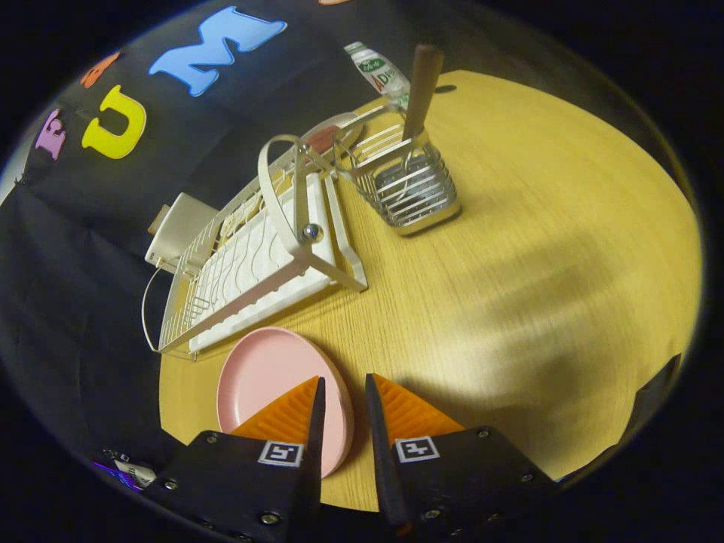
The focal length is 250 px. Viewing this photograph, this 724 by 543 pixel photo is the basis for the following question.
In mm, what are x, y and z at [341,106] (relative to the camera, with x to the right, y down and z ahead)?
(-44, -510, 520)

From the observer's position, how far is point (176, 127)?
0.440 meters

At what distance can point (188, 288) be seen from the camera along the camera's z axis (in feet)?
1.771

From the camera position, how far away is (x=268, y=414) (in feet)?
0.290

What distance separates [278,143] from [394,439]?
76.5cm

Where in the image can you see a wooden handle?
(423, 87)

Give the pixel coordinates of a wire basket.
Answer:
(408, 185)

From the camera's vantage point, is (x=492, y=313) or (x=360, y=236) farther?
(x=360, y=236)

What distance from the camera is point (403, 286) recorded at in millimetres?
203

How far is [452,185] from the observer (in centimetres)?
17.8

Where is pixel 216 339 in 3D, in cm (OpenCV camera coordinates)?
(-22.0, 11.8, 31.4)

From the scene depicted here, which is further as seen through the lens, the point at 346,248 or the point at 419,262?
the point at 346,248

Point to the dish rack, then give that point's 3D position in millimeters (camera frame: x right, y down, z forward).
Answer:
(261, 256), at (-156, -28, 363)

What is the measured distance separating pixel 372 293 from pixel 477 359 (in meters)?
0.112

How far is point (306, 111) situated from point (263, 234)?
448 mm

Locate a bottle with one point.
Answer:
[379, 72]

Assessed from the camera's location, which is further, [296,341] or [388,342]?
[296,341]

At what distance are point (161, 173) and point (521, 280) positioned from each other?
37.33 inches

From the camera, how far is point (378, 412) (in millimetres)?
95

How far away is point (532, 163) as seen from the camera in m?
0.180

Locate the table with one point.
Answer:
[532, 249]

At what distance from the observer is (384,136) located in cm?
36.3

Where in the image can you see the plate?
(265,369)
